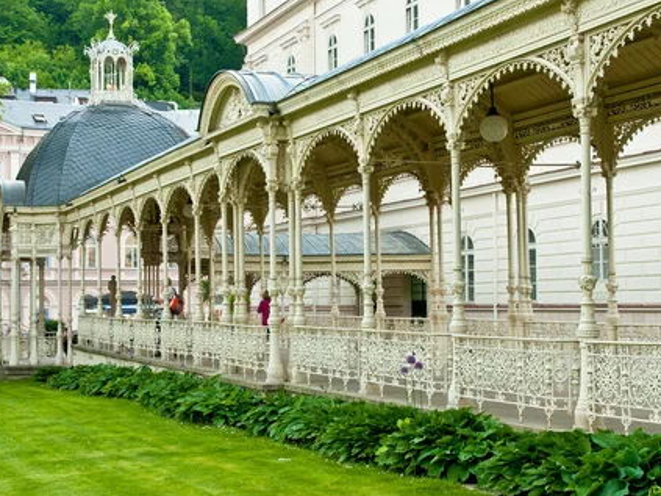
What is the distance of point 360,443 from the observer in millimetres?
11886

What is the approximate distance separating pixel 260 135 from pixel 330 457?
7179mm

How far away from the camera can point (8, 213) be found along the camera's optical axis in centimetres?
3190

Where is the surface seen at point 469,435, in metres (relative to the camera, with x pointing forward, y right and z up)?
(10.54, 1.44, -1.94)

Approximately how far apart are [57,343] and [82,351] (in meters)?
1.48

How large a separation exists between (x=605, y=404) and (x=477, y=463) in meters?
1.40

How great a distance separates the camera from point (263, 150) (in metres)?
17.5

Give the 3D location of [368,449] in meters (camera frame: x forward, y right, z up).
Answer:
(11.71, 0.43, -2.32)

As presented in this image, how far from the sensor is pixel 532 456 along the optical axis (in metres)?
9.11

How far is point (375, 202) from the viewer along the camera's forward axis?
2119 cm

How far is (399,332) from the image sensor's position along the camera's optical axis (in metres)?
13.8

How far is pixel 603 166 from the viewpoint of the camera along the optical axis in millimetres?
15463

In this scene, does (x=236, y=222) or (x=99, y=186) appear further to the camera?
(x=99, y=186)

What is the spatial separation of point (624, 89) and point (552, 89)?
52.2 inches

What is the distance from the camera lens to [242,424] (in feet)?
50.4

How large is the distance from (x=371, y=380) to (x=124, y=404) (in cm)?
804

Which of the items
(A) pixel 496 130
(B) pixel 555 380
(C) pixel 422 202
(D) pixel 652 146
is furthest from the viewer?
(C) pixel 422 202

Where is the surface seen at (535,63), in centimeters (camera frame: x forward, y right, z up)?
(1113, 223, 201)

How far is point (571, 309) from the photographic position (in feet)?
91.5

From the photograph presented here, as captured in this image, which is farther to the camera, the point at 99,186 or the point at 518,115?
the point at 99,186

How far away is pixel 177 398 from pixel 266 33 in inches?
1448

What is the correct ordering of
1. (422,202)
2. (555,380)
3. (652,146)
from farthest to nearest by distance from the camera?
(422,202) → (652,146) → (555,380)
